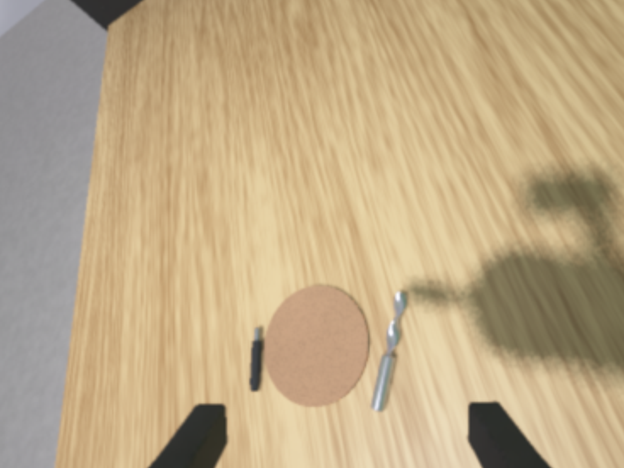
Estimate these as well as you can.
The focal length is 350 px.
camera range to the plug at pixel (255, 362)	0.292 m.
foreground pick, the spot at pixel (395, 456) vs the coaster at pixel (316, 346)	The spot at pixel (395, 456).
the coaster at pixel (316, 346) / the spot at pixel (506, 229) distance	0.169 m.
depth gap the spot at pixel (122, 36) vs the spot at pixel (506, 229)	0.422 m.
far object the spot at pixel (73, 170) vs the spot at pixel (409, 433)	The spot at pixel (73, 170).
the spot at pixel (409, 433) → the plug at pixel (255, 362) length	0.133 m.
